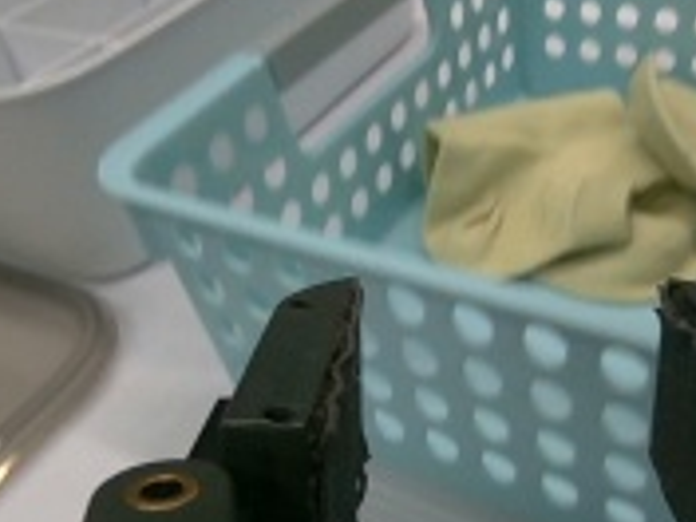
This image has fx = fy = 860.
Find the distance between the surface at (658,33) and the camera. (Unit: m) The depth is 0.311 m.
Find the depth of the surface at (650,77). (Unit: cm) The surface at (650,77) sits about 27.7 cm away.
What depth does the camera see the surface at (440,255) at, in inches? Estimated at 10.9 in.
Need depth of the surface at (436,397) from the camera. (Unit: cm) Looks like 18.6 cm.
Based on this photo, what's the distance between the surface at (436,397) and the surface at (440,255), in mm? About 98 mm, straight-line.
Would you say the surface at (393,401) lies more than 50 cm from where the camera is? No
